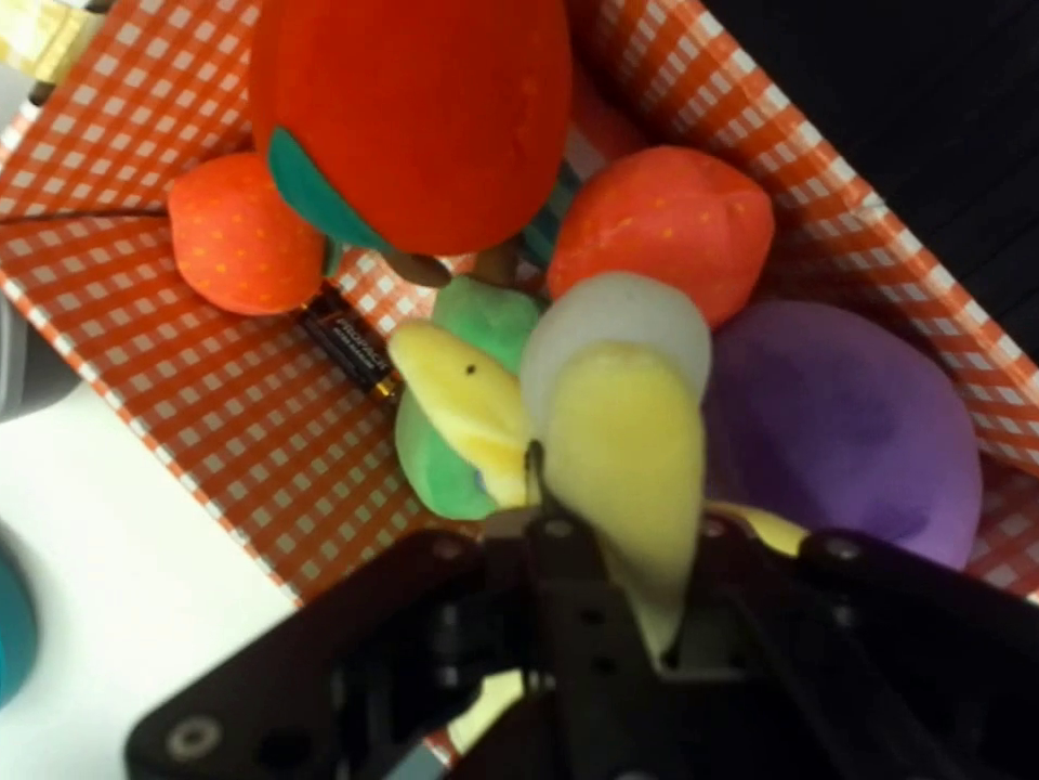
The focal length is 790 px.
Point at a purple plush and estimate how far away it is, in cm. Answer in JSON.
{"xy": [834, 423], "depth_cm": 18.9}
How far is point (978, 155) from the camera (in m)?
0.246
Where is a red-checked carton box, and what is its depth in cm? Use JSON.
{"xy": [173, 379], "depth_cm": 24.9}
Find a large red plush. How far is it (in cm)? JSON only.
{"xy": [413, 119], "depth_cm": 17.1}
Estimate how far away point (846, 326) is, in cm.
19.6
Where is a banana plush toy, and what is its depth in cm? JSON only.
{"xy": [628, 432], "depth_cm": 12.8}
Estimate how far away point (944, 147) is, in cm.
24.8
